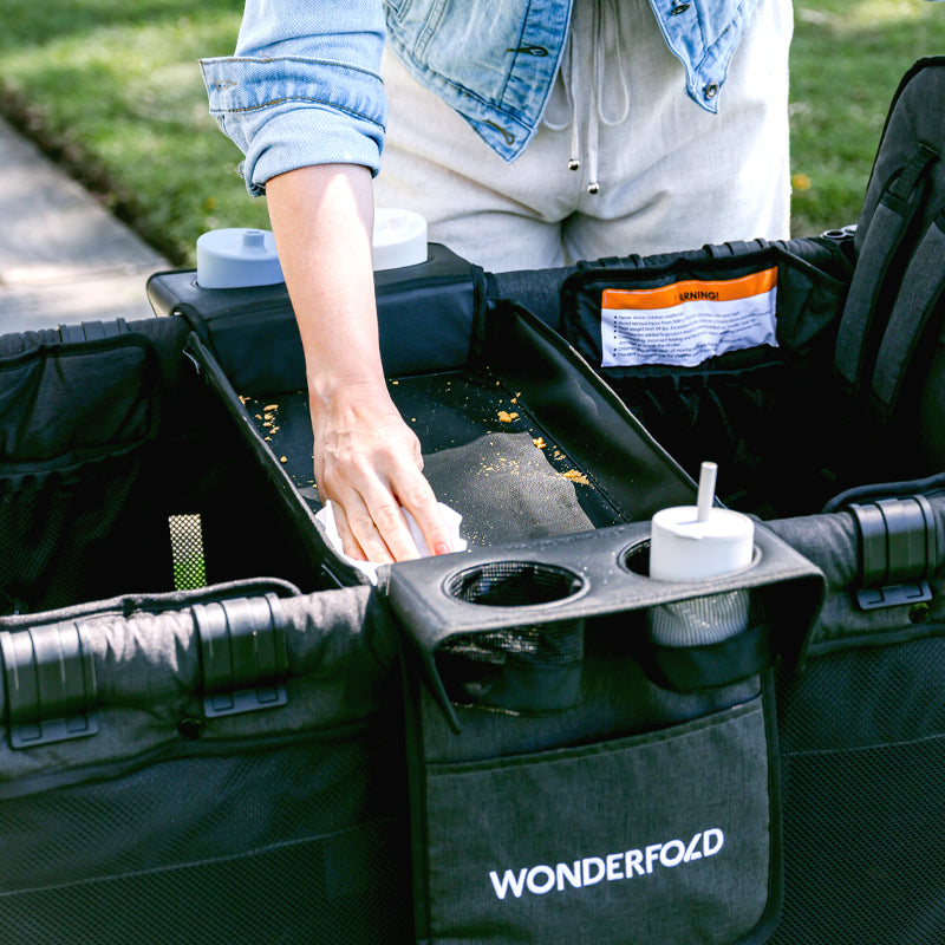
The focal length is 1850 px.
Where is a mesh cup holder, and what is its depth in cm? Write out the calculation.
Location: (517, 646)
Edges: (508, 710), (522, 561)
Size in the image = √((522 - 508)² + (710 - 561)²) = 150 px
Physical size ≈ 10.9 cm
Distance from the camera = focal length × physical size / size in the image = 1850 × 10.9 / 150 = 134.4 cm
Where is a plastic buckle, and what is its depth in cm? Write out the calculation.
Location: (242, 655)
Edges: (241, 598), (242, 711)
Size in the image = √((242 - 241)² + (711 - 598)²) = 113 px
Physical size ≈ 8.5 cm
Distance from the camera = focal length × physical size / size in the image = 1850 × 8.5 / 113 = 139.2 cm
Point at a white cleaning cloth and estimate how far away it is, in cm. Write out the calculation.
Location: (414, 533)
Edges: (328, 538), (458, 533)
Size in the image = √((458 - 328)² + (538 - 533)²) = 130 px
Physical size ≈ 11.6 cm
Distance from the camera = focal length × physical size / size in the image = 1850 × 11.6 / 130 = 165.1 cm
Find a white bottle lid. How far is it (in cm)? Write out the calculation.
Location: (699, 538)
Edges: (650, 562), (745, 515)
Size in the image = √((745 - 650)² + (562 - 515)²) = 106 px
Physical size ≈ 7.7 cm
Distance from the camera = focal length × physical size / size in the image = 1850 × 7.7 / 106 = 134.4 cm
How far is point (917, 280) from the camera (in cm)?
189.6
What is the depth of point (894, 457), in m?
1.960
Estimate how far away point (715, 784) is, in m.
1.437
